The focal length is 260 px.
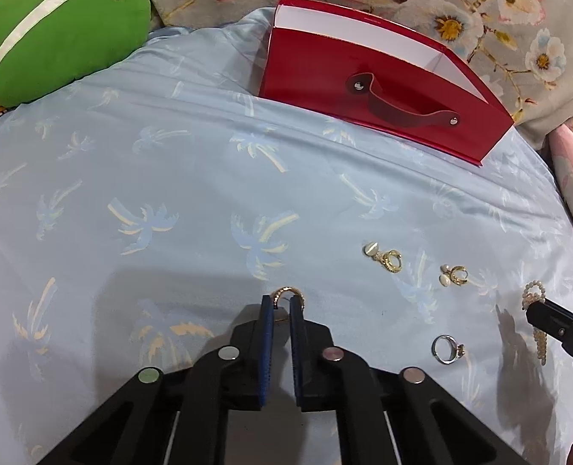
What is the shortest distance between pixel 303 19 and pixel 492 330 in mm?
496

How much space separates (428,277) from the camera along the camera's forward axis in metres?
0.163

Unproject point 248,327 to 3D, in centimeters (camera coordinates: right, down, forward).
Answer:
(-1.5, 3.7, 9.6)

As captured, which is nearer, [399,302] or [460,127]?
[399,302]

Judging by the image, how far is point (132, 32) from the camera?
0.927 ft

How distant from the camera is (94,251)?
125mm

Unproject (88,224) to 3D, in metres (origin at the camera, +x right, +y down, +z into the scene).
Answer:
(-0.127, -0.005, 0.133)

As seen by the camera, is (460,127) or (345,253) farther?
(460,127)

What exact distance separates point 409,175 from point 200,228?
187 millimetres

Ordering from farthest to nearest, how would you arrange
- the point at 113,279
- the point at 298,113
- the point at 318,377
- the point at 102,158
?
1. the point at 298,113
2. the point at 102,158
3. the point at 113,279
4. the point at 318,377

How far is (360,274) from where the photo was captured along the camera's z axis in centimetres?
15.3

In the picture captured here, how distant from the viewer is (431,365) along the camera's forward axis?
0.409ft

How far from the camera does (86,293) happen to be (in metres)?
0.110

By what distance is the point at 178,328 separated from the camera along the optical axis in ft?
0.373

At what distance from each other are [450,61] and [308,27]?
0.882 feet

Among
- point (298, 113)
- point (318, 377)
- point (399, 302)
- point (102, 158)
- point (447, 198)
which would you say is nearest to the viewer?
point (318, 377)

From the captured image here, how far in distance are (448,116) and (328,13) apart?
277 mm

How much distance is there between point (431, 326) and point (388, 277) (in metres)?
0.044

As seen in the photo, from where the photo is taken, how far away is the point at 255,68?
11.43 inches

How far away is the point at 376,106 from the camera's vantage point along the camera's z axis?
22.0cm

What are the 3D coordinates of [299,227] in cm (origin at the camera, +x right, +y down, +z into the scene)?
(0.8, -0.3, 16.6)

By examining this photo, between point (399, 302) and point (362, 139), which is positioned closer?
point (399, 302)

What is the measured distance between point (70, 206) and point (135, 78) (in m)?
0.216
